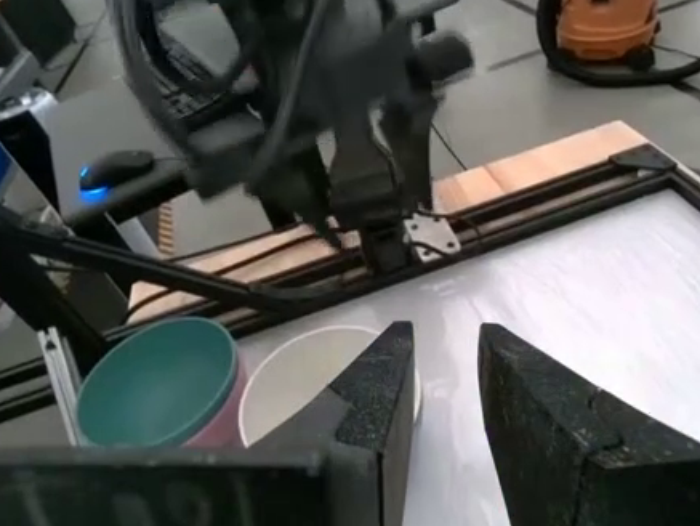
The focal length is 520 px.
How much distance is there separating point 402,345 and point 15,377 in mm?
757

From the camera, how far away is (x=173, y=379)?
1.870ft

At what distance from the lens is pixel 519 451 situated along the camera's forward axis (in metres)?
0.081

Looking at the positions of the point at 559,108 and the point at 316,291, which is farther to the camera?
the point at 559,108

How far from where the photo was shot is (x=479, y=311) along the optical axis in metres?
0.572

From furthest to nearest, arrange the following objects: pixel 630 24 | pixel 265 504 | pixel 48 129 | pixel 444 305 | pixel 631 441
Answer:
pixel 630 24, pixel 48 129, pixel 444 305, pixel 631 441, pixel 265 504

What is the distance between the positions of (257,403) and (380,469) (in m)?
0.425

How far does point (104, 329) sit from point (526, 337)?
520mm

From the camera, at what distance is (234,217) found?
239.1 cm

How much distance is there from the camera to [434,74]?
327 millimetres

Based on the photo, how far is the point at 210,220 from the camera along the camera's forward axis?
2420 millimetres

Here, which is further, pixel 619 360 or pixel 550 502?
pixel 619 360

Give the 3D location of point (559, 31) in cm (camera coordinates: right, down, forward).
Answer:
(104.8, -115.7, 248.4)

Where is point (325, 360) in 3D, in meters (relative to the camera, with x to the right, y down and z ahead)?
(-0.022, 0.093, 0.506)

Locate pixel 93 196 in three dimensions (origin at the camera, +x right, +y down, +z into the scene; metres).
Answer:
(-0.447, -0.117, 0.953)

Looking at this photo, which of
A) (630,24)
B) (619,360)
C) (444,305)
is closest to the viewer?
(619,360)

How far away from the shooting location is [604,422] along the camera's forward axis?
0.203 ft

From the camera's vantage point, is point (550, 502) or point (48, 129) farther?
point (48, 129)

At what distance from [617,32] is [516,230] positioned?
2.252m

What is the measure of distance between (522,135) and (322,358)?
2047mm

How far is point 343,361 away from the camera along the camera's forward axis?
507mm

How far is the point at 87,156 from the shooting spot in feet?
3.609

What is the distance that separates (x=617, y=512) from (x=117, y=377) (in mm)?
580
